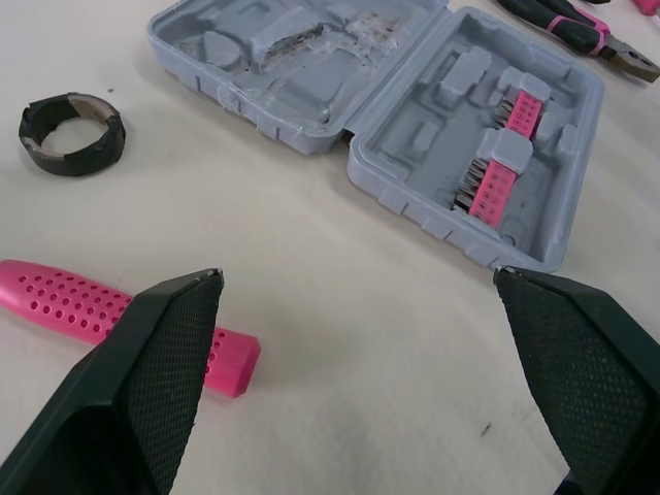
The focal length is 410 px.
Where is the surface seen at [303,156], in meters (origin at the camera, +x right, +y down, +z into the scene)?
(-0.014, -0.049, 0.221)

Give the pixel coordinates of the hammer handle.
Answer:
(112, 314)

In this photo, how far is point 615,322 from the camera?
0.066 metres

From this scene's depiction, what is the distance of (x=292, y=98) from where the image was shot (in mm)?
227

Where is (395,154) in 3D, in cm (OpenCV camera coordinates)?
(3.5, -5.0, 21.8)

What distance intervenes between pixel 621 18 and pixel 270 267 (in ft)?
1.434

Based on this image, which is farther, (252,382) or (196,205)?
(196,205)

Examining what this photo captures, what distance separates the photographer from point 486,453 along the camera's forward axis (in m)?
0.161

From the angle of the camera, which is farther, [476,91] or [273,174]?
[476,91]

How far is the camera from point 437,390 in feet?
0.560

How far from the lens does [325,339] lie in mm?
174

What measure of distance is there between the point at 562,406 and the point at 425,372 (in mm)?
102

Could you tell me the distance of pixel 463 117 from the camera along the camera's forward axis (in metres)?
0.248

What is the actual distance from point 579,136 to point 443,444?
8.21 inches

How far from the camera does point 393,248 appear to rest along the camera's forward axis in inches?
7.96

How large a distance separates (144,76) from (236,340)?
170mm

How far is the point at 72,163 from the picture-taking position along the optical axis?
18.3 cm

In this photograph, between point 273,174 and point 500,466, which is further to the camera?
point 273,174
